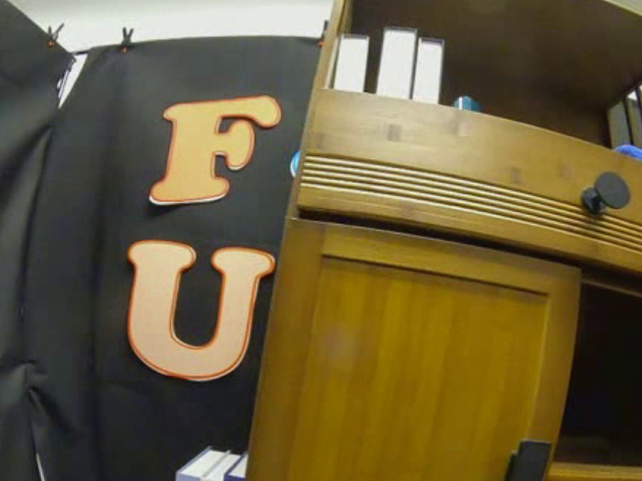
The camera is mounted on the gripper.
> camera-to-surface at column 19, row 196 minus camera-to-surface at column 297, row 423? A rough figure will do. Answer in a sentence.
Relative to the surface at column 297, row 423, the surface at column 19, row 196 is further back by 58 centimeters.
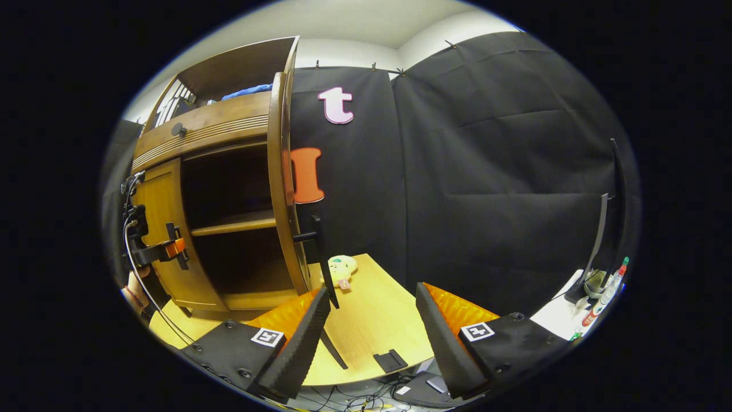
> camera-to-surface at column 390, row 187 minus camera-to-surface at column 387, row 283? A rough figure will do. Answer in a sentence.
Relative to the surface at column 387, row 283, the surface at column 390, row 187 is further back by 39 centimeters.
